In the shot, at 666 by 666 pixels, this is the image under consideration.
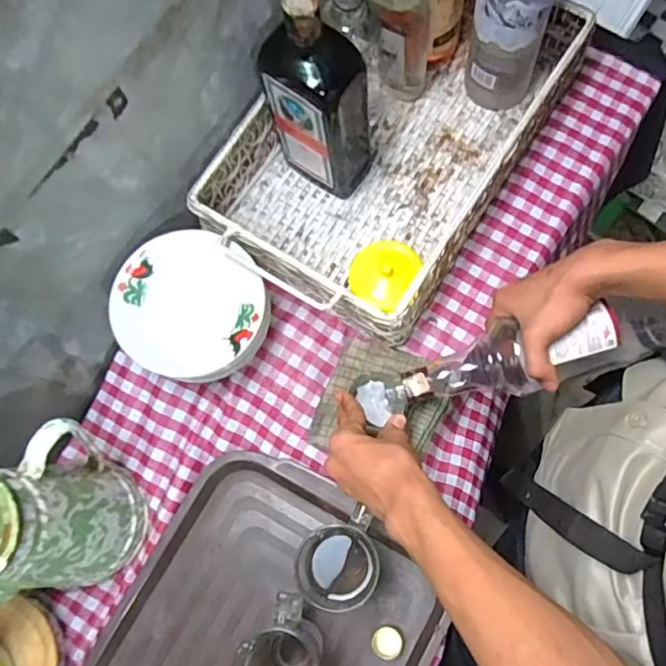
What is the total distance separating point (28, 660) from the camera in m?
0.563

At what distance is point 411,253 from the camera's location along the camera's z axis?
24.26 inches

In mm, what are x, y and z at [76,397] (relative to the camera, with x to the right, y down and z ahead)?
(-283, 77, 666)

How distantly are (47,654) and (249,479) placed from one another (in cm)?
25.3

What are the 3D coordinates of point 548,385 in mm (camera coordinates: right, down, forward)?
(192, 48, 480)

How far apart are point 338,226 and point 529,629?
479 mm

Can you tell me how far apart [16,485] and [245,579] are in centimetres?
24.5

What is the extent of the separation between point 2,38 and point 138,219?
0.667 ft

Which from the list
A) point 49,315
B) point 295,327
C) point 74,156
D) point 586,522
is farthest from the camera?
point 295,327

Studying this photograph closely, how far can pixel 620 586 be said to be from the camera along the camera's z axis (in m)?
0.379

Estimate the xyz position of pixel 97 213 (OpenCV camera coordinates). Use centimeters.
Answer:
(-20.8, -10.3, 55.2)

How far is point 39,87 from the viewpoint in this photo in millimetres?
446

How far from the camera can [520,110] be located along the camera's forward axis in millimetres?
673

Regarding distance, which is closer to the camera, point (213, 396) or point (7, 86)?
point (7, 86)

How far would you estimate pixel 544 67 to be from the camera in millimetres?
696

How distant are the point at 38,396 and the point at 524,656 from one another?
0.528 m

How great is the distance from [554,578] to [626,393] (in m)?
0.169

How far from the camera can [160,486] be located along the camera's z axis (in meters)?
0.631

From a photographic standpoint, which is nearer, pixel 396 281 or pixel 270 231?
pixel 396 281

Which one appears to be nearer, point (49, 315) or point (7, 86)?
point (7, 86)

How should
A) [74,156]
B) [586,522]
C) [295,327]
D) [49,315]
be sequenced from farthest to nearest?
[295,327], [49,315], [74,156], [586,522]

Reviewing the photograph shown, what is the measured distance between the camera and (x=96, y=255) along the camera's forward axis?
580 millimetres

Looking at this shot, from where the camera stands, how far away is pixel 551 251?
0.627m
